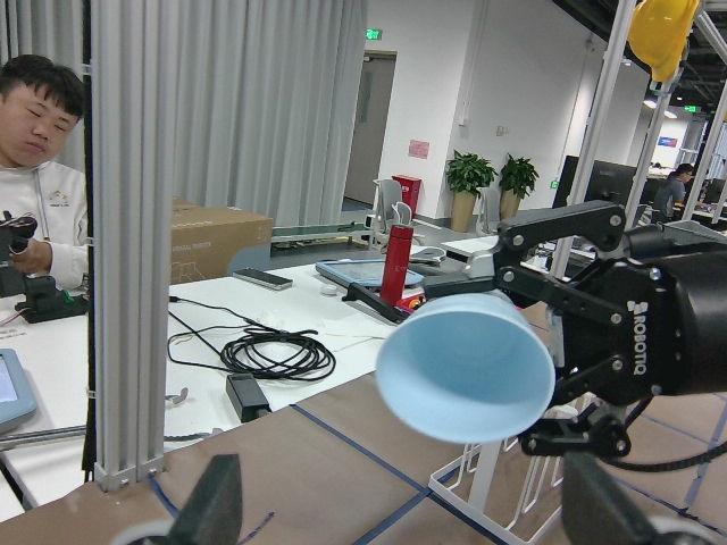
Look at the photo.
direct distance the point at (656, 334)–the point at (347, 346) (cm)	91.8
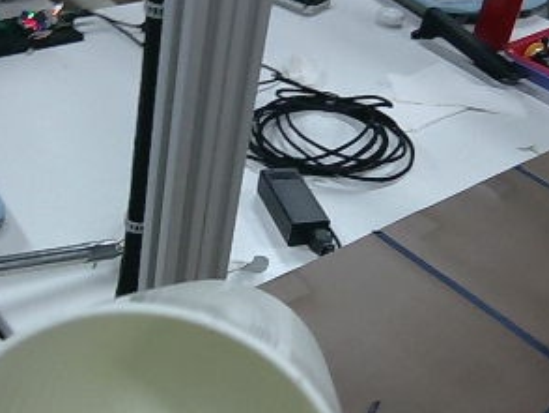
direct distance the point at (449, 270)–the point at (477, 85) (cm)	59.2
